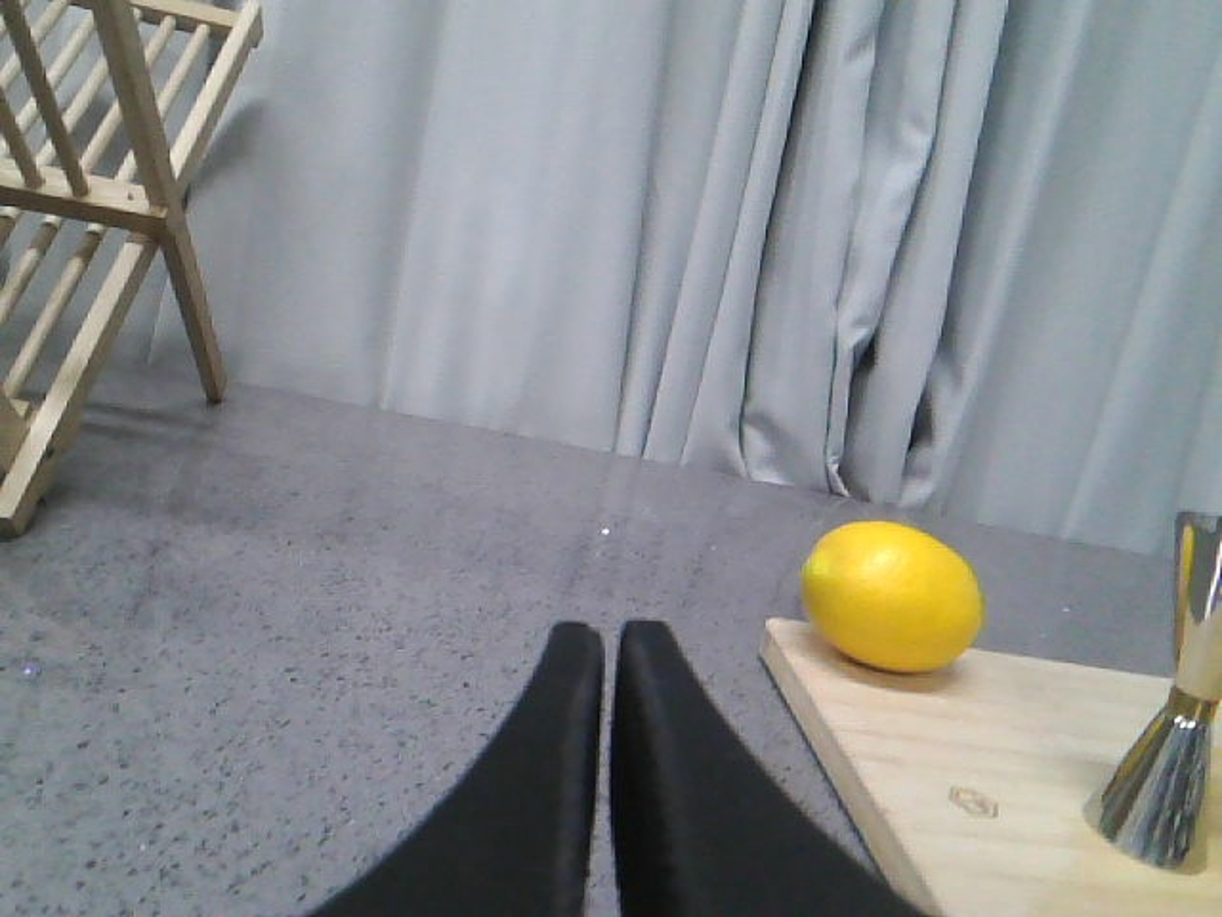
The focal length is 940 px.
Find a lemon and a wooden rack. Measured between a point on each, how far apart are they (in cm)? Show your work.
Lemon: at (892, 597), depth ≈ 40.0 cm
Wooden rack: at (73, 65), depth ≈ 63.2 cm
Offset across the image ≈ 56.9 cm
Depth offset = 63.2 − 40.0 = 23.2 cm
Distance = √(offset across the image² + depth offset²) = √(56.9² + 23.2²) = 61.4 cm
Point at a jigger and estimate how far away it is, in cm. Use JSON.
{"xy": [1148, 810], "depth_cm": 32.9}
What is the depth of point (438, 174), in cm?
76.0
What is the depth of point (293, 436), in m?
0.650
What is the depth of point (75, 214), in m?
0.501
